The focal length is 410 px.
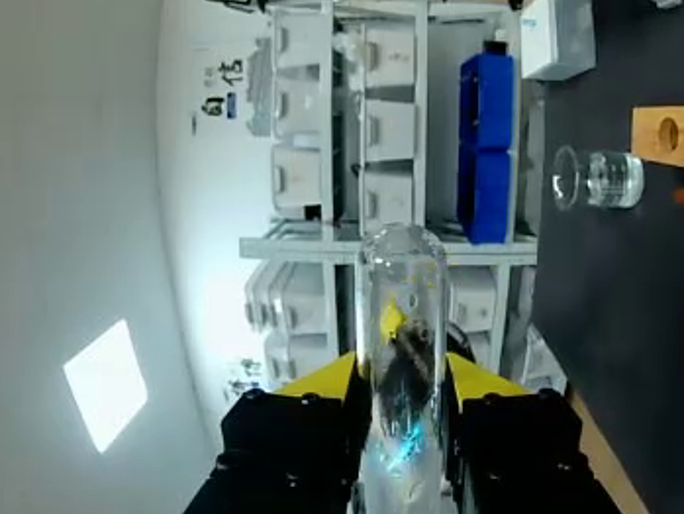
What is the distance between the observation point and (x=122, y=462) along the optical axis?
2116mm

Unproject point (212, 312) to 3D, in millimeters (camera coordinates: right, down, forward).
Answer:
(-920, 406, 2824)

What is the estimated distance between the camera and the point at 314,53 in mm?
1698

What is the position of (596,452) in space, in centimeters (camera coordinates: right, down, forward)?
(123.1, 105.0, 164.6)

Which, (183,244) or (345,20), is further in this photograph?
(183,244)

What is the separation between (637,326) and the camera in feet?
1.125

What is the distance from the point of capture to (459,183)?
223.6 cm

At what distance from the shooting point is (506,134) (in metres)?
1.593

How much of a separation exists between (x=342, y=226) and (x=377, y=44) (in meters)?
0.977

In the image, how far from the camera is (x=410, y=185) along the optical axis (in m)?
1.780

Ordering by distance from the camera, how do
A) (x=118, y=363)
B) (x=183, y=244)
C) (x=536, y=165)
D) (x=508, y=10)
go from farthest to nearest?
(x=183, y=244)
(x=118, y=363)
(x=536, y=165)
(x=508, y=10)

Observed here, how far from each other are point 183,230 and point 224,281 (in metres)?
0.440

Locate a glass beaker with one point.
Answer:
(602, 177)

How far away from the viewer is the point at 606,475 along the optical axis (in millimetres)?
1496

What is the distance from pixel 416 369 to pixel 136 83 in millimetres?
2649

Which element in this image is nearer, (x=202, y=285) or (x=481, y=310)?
(x=481, y=310)

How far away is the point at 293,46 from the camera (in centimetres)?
169.0

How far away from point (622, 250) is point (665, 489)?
267mm
